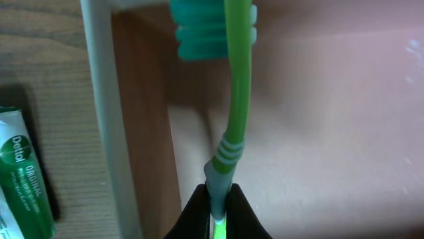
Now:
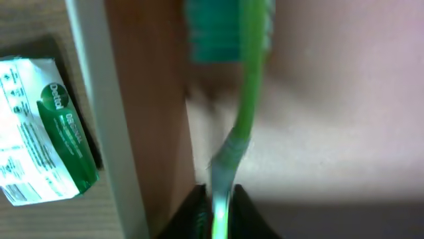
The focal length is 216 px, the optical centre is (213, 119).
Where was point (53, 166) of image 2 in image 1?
[4, 226]
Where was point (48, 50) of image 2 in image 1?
[14, 99]
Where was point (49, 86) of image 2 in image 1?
[11, 139]
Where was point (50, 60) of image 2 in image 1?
[17, 112]
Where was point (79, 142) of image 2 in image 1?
[38, 195]
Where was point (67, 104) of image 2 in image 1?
[29, 156]
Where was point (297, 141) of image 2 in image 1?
[256, 197]
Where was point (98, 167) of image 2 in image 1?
[56, 220]
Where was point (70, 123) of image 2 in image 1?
[30, 176]
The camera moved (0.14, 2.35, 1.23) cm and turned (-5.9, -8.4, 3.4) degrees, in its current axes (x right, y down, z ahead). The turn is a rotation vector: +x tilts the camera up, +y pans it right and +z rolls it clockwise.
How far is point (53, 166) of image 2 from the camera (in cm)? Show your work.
Match in image 1: (4, 226)
Lens distortion: small
With the camera's turn undone = (4, 226) rotated by (5.9, 8.4, -3.4) degrees = (70, 199)
Disparity in y = 199 - 166 = 33 px
Pixels from centre = 199 - 119 = 80 px
Depth = (focal length × move down - pixels from centre × move ahead) / disparity = (216 × 2.35 - 80 × 1.23) / 33 = (507.6 - 98.4) / 33 = 409.2 / 33 = 12.4 cm
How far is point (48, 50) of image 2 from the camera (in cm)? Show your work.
Match in image 1: (14, 99)
Lens distortion: small
With the camera's turn undone = (14, 99) rotated by (5.9, 8.4, -3.4) degrees = (63, 90)
Disparity in y = 90 - 50 = 40 px
Pixels from centre = 90 - 119 = -29 px
Depth = (focal length × move down - pixels from centre × move ahead) / disparity = (216 × 2.35 - (-29) × 1.23) / 40 = (507.6 - (-35.67)) / 40 = 543.27 / 40 = 13.6 cm
